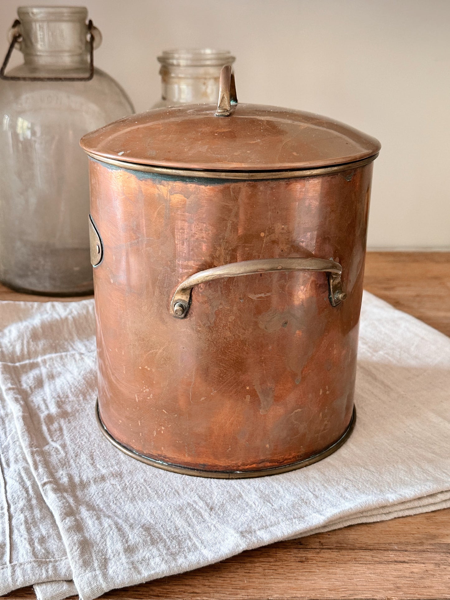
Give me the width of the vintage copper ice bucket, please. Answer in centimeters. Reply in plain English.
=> Width-wise, the vintage copper ice bucket comes in at 17.6 centimeters.
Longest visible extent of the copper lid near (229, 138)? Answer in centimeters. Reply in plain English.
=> Based on the photo, the length of the copper lid near (229, 138) is estimated at 18.9 centimeters.
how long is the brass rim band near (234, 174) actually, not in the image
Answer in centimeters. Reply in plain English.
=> Judging from the image, the brass rim band near (234, 174) is about 18.1 centimeters long.
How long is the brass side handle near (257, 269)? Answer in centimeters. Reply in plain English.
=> The physical length of the brass side handle near (257, 269) comes to roughly 10.6 centimeters.
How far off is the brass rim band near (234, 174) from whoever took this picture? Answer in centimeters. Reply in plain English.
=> From the viewpoint of this photo, the brass rim band near (234, 174) is 62.5 centimeters away.
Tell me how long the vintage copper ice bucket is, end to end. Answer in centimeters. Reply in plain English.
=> In the real world, the longest dimension of the vintage copper ice bucket is about 27.2 centimeters.
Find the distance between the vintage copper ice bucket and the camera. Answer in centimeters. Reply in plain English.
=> Along the camera's viewing axis, the vintage copper ice bucket is 65.5 centimeters out.
